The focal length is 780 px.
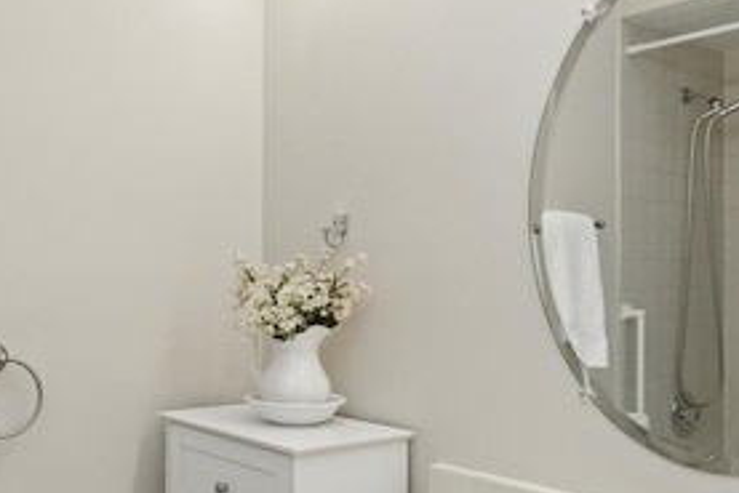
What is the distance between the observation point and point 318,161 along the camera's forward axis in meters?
1.83

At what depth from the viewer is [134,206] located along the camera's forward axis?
5.56ft

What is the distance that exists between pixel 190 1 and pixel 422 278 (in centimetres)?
86

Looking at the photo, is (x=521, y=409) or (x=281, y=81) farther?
(x=281, y=81)

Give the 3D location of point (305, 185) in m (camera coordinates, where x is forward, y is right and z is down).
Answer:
(1.86, -0.16, -0.14)

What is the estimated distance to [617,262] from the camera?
1.35 metres

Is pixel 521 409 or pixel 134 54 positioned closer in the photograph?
pixel 521 409

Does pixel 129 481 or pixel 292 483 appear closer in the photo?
pixel 292 483

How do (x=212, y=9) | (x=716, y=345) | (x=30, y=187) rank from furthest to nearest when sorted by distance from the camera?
(x=212, y=9) → (x=30, y=187) → (x=716, y=345)

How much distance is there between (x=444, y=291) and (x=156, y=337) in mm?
650

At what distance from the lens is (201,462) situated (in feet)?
5.06

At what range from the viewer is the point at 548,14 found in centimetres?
145

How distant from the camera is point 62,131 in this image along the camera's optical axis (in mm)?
1581

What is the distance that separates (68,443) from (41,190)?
54cm

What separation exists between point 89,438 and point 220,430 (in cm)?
33

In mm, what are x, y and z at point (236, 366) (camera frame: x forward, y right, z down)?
(1887, -333, 296)

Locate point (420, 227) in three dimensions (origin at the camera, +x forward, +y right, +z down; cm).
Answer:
(161, 9, -3)

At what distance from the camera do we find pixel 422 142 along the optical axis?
1615mm

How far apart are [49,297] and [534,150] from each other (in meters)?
0.98

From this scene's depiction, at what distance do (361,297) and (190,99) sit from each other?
0.63 meters

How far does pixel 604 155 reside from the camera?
1374 millimetres

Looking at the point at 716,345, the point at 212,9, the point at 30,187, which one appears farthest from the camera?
the point at 212,9

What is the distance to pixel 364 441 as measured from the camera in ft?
4.82
